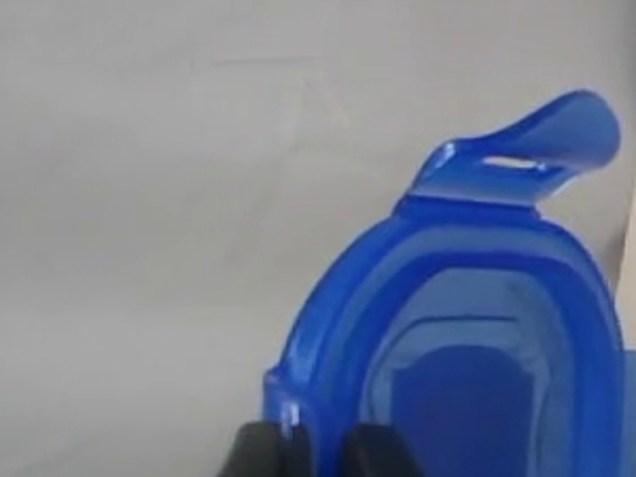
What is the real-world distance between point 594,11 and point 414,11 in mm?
102

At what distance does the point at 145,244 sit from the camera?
51.0 cm

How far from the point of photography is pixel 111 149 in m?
0.51

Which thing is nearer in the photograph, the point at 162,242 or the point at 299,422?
the point at 299,422

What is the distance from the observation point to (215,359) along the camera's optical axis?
514mm

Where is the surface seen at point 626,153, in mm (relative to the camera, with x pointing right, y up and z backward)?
(166, 46, -563)

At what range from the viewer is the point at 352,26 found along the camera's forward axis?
1.762ft

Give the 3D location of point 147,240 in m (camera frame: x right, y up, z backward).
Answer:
(-0.083, -0.001, -0.510)

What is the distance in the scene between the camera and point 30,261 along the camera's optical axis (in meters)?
0.50

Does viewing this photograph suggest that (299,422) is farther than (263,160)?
No

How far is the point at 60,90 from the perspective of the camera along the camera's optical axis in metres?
0.51

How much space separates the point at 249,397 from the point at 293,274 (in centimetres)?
6.5

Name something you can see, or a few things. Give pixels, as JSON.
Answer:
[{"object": "blue lid", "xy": [478, 408]}]

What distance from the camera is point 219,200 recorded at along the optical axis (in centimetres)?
51.8

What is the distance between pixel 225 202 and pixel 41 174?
0.09 metres

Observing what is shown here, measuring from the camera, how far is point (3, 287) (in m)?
0.50
